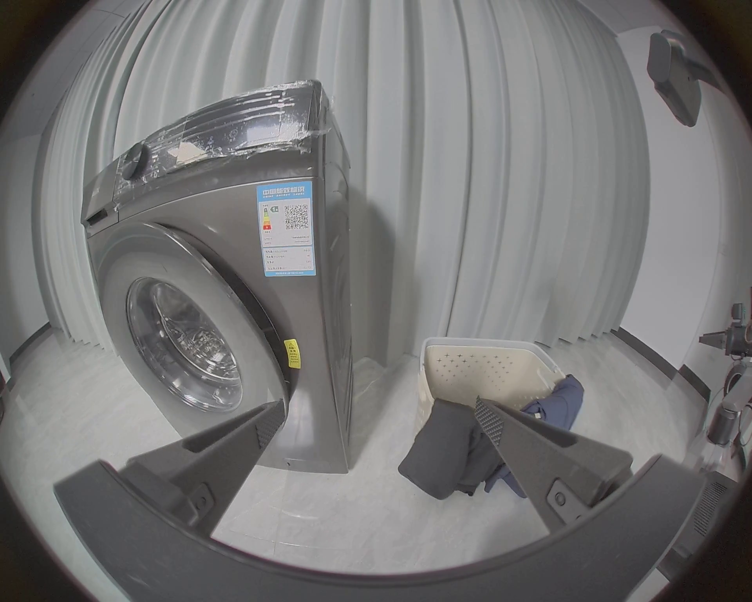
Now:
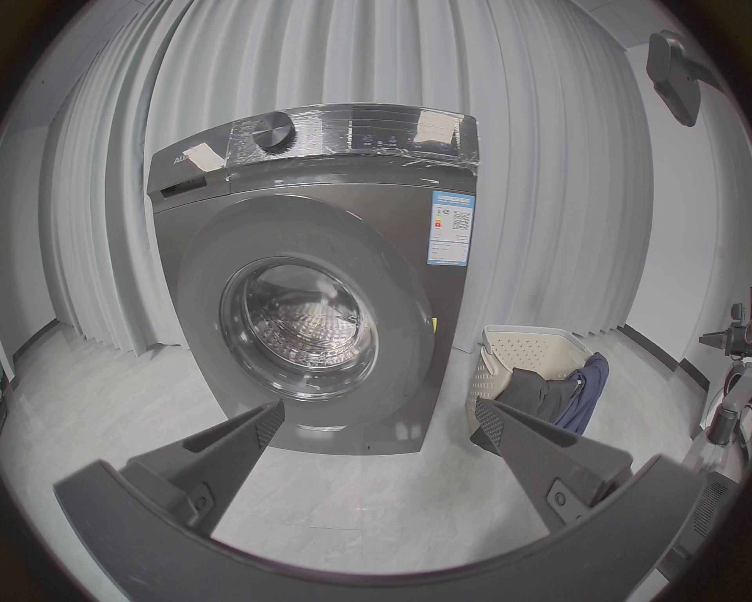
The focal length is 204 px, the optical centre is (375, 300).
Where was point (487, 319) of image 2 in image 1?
[451, 327]
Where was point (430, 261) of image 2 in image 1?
[268, 273]
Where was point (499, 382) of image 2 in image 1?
[427, 410]
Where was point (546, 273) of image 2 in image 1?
[521, 274]
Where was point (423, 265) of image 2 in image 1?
[262, 279]
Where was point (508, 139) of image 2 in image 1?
[465, 121]
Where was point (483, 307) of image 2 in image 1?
[444, 313]
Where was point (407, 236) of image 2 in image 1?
[237, 246]
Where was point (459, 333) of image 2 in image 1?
[420, 341]
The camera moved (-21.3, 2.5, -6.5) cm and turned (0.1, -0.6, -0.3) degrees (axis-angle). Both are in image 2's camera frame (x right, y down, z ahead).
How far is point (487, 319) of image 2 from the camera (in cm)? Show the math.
Match in image 1: (451, 327)
Lens distortion: too large to triangulate
Estimated depth ≈ 100.9 cm
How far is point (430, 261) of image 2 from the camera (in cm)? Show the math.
Match in image 1: (268, 273)
Lens distortion: too large to triangulate
Estimated depth ≈ 30.1 cm
